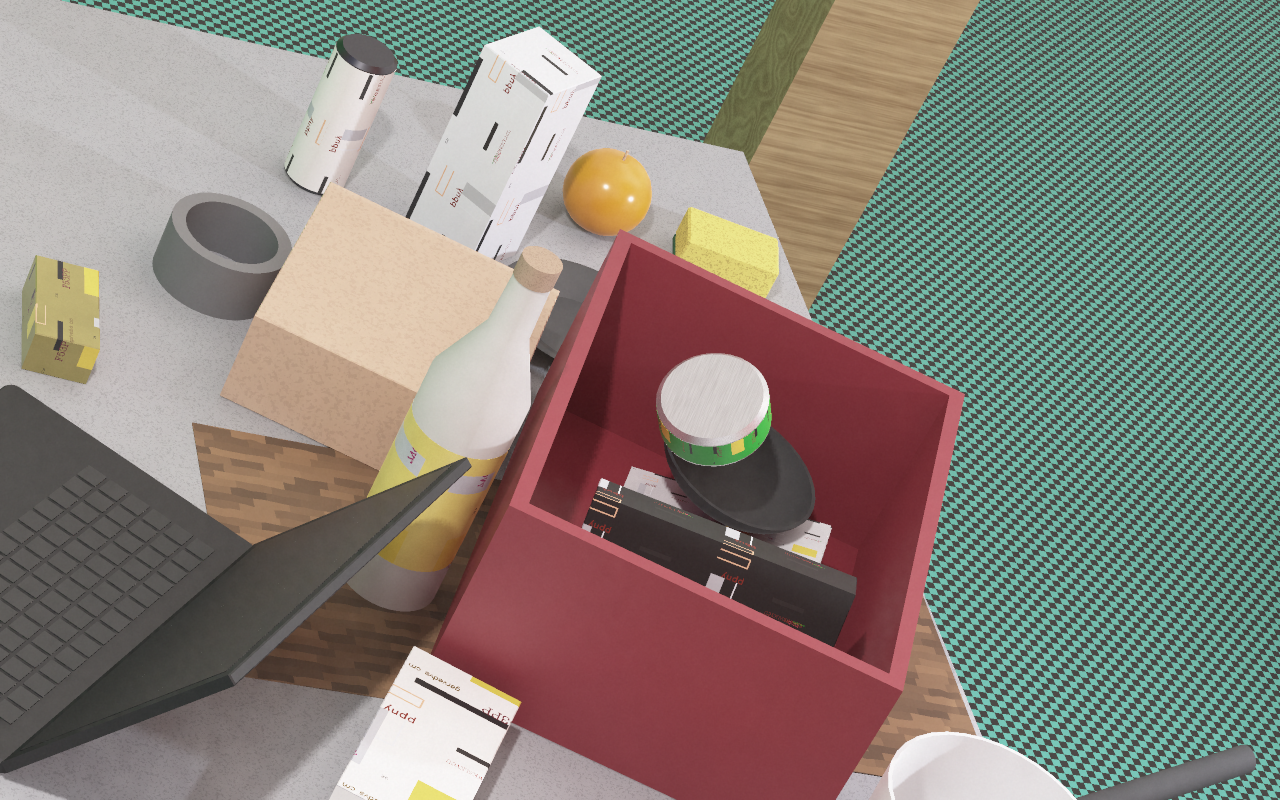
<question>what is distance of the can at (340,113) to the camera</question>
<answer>Depth: 2.86 metres.</answer>
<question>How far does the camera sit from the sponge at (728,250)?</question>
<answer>It's about 3.04 metres away.</answer>
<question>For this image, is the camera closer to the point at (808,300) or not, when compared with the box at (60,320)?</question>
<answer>No</answer>
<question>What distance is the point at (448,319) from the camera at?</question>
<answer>2.70 metres, roughly.</answer>
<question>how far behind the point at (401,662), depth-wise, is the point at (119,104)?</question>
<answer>Around 0.40 metres, I think.</answer>
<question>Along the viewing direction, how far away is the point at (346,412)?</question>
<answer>Looks like 2.63 metres.</answer>
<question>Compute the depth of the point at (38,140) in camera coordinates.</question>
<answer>Its depth is about 2.81 metres.</answer>
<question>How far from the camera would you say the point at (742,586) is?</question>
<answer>That's 2.49 metres.</answer>
